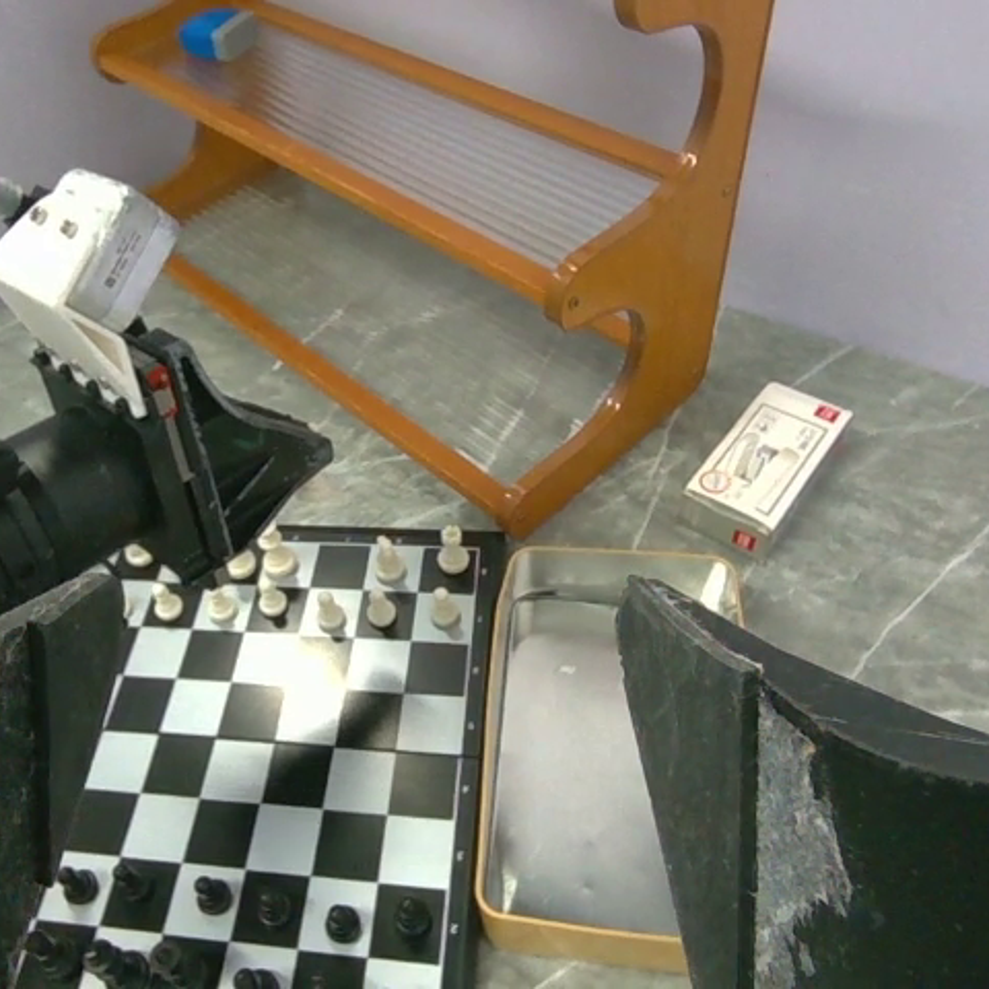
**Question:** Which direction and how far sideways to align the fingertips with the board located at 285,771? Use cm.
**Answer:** Left 5.3cm

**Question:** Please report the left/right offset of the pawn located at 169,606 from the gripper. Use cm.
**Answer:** Left 12.9cm

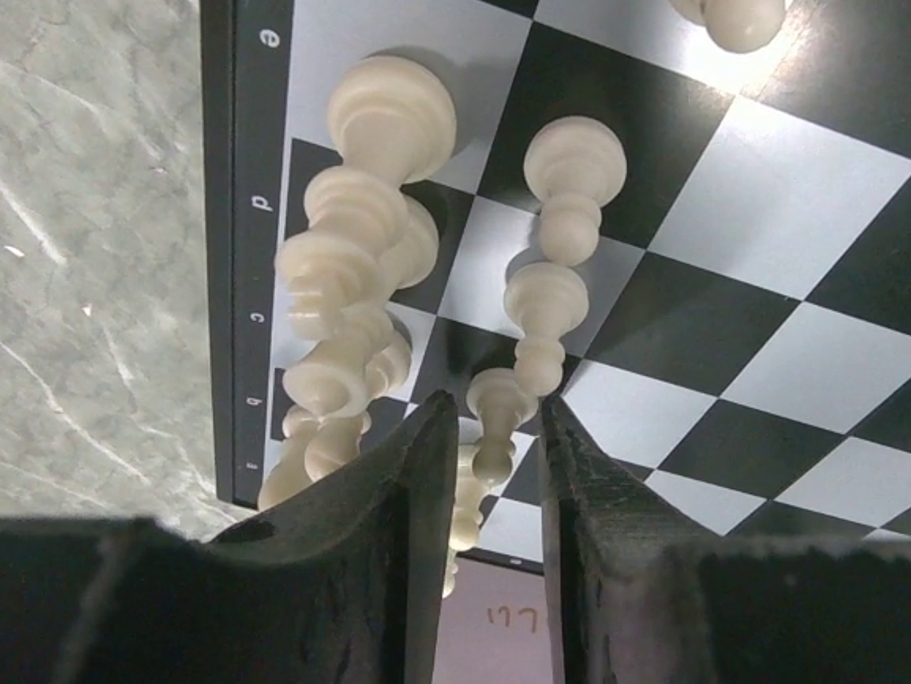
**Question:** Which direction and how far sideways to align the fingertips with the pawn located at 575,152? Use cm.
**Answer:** Right 1.4cm

